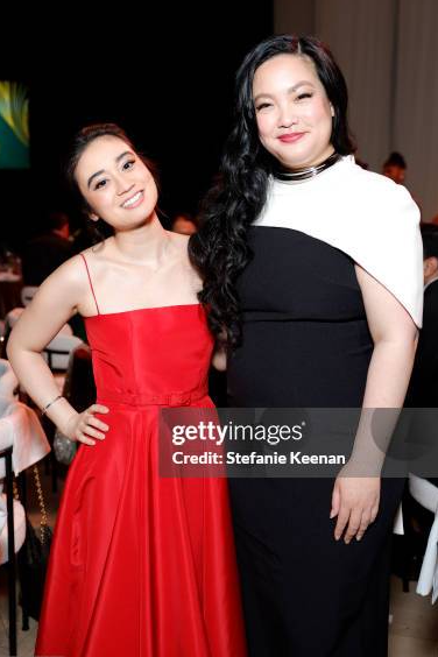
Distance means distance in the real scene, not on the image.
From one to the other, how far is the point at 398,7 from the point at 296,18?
6.93 ft

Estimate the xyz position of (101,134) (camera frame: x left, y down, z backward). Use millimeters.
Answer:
(279, -463, -1905)

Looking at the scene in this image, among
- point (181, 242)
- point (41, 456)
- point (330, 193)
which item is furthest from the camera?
point (41, 456)

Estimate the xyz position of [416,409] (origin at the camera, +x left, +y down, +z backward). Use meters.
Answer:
(-0.68, 0.28, -2.78)

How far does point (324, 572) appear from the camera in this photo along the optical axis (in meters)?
1.76

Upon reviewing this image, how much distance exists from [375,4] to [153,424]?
7894 millimetres

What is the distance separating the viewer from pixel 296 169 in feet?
5.58

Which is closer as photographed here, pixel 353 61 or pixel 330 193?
pixel 330 193

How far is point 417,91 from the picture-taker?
810 centimetres

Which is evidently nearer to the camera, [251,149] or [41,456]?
[251,149]

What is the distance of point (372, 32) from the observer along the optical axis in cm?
870

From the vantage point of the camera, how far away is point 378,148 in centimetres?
886

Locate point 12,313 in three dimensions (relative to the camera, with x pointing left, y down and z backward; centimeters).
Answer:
(116, -8, -448)

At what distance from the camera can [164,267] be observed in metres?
1.96

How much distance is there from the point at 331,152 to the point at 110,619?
1159mm

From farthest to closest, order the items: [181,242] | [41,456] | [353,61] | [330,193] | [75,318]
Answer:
[353,61] → [75,318] → [41,456] → [181,242] → [330,193]

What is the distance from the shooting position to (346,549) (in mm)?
1750

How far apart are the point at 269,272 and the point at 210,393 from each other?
1231 mm

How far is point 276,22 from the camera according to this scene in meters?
10.5

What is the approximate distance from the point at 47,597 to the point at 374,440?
2.93 feet

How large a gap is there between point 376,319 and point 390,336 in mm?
43

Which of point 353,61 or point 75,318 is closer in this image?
point 75,318

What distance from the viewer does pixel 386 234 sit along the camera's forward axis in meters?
1.56
